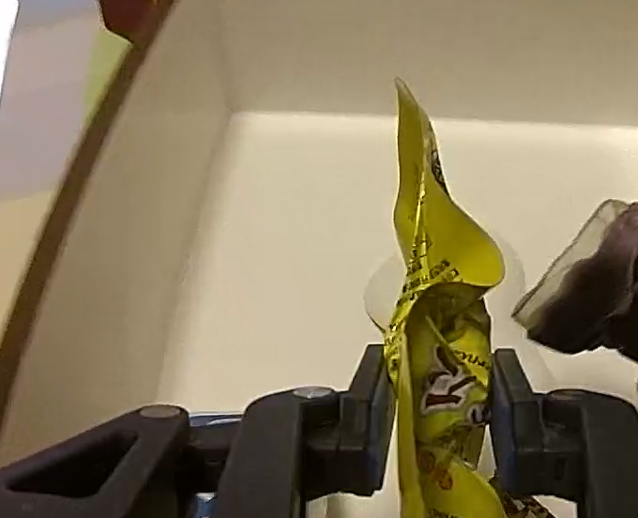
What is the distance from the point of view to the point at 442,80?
14.33 inches

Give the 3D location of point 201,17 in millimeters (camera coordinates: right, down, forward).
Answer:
(-61, -117, 329)

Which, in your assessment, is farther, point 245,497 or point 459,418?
point 459,418

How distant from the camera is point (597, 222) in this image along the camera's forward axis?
0.519 feet

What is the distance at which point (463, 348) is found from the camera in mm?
139

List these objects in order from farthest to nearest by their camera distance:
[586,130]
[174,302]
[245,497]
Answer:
[586,130], [174,302], [245,497]

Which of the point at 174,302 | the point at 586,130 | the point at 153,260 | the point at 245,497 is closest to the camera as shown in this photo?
the point at 245,497

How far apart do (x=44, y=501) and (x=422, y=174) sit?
0.331ft

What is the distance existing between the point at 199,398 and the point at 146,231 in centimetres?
7.6

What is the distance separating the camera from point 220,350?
31.8cm

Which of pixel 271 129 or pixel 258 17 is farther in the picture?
pixel 271 129

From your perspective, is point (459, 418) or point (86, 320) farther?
point (86, 320)

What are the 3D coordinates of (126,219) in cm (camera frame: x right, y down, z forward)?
(-7.7, -1.5, 27.1)

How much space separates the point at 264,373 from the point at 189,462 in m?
0.215

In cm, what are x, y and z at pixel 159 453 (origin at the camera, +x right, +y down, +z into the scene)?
(-2.1, 2.5, 8.7)

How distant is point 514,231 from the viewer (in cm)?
33.9

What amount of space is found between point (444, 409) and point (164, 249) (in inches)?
8.12

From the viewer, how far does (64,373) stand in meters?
0.222

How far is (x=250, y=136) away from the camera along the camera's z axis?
39.2cm

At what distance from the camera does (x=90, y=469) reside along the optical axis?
86mm

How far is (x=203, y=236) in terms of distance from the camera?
355 mm

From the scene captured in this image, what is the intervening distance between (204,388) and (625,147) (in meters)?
0.259
